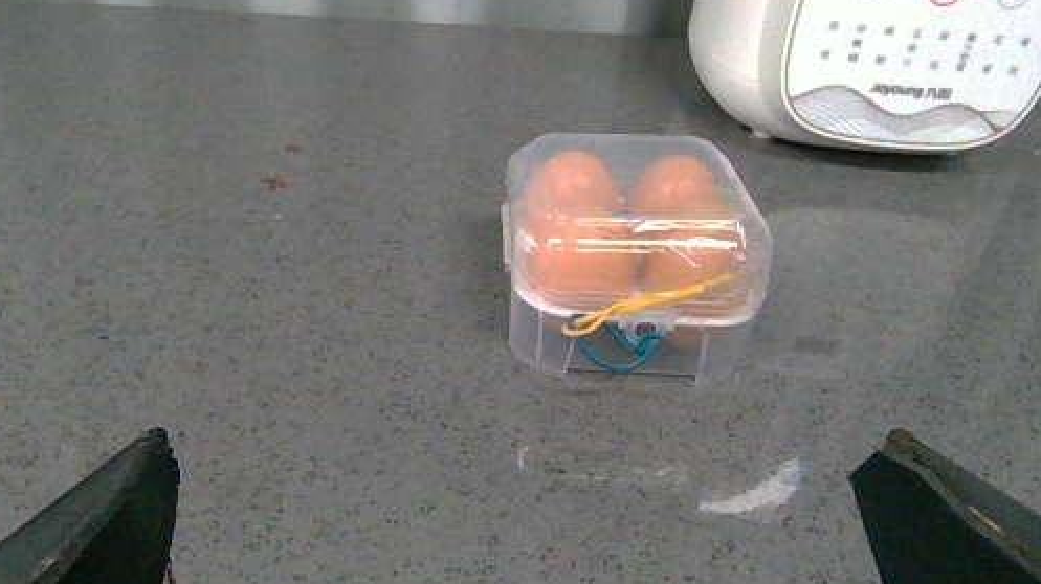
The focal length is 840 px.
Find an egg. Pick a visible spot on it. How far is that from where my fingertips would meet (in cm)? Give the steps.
Where the fingertips would meet: pixel (516, 461), depth ≈ 10.2 cm
Egg: pixel (572, 187), depth ≈ 34.8 cm
Forward = object depth − fingertip depth = 34.8 − 10.2 = 24.6 cm
Right of the fingertips ≈ 4.5 cm
Down from the fingertips ≈ -6.2 cm
Distance = √(forward² + right² + down²) = √(24.6² + 4.5² + (-6.2)²) = 25.8 cm
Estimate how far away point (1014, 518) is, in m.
0.082
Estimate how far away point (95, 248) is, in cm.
40.2
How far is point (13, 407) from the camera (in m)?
0.302
